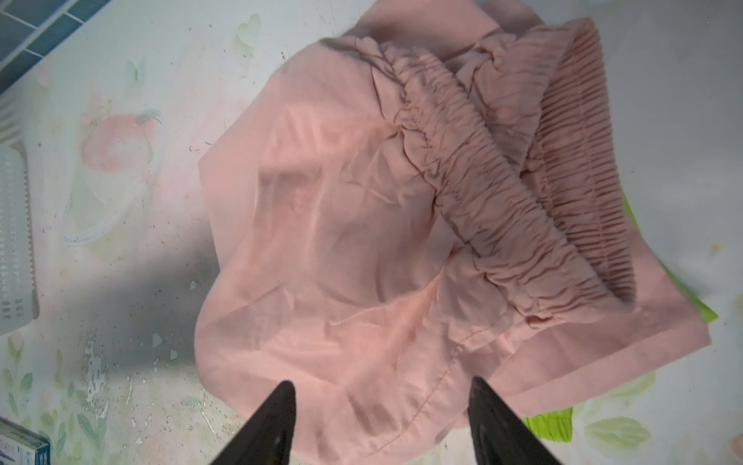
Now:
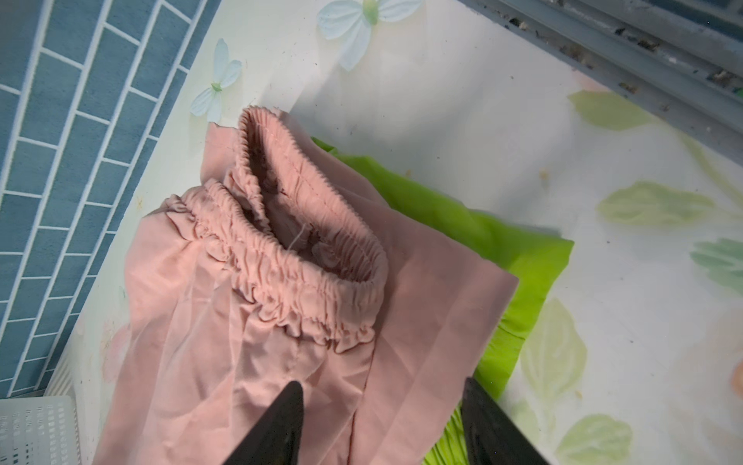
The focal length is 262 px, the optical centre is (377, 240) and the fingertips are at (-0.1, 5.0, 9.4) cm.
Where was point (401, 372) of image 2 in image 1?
[559, 355]
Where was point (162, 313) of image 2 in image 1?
[298, 171]
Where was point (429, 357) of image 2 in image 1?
[599, 361]
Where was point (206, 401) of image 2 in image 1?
[386, 306]
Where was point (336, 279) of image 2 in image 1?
[605, 289]
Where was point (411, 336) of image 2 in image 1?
[582, 334]
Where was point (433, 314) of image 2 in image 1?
[617, 330]
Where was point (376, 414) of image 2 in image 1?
[520, 372]
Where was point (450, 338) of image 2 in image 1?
[629, 358]
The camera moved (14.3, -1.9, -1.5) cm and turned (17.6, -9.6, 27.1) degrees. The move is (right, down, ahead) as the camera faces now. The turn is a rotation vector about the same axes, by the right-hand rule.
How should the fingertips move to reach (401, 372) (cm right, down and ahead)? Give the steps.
Same point in image 1: (559, 355)
Lens distortion: small
Corrected for the turn = (559, 355) rotated by (-17.6, 9.6, -27.1) degrees = (741, 345)
Disparity in x = 741 − 401 = 340 px
Pixels from centre = 741 − 377 = 364 px
Depth = (focal length × move right − pixels from centre × move ahead) / disparity = (262 × 14.3 − 364 × (-1.5)) / 340 = (3746.6 − (-546)) / 340 = 4292.6 / 340 = 12.6 cm
Right of the camera ≈ 1.2 cm
Down from the camera ≈ 5.9 cm
From the fingertips = (right, down, depth) − fingertips = (1.2, 5.9, 12.6) − (-0.1, 5.0, 9.4) = (1.3, 0.9, 3.2) cm
Between the fingers? no
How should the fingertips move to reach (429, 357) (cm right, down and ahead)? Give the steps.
Same point in image 1: (599, 361)
Lens distortion: small
Corrected for the turn = (599, 361) rotated by (-17.6, 9.6, -27.1) degrees = (805, 329)
Disparity in x = 805 − 429 = 376 px
Pixels from centre = 805 − 377 = 428 px
Depth = (focal length × move right − pixels from centre × move ahead) / disparity = (262 × 14.3 − 428 × (-1.5)) / 376 = (3746.6 − (-642)) / 376 = 4388.6 / 376 = 11.7 cm
Right of the camera ≈ 2.3 cm
Down from the camera ≈ 4.8 cm
From the fingertips = (right, down, depth) − fingertips = (2.3, 4.8, 11.7) − (-0.1, 5.0, 9.4) = (2.4, -0.2, 2.3) cm
Between the fingers? no
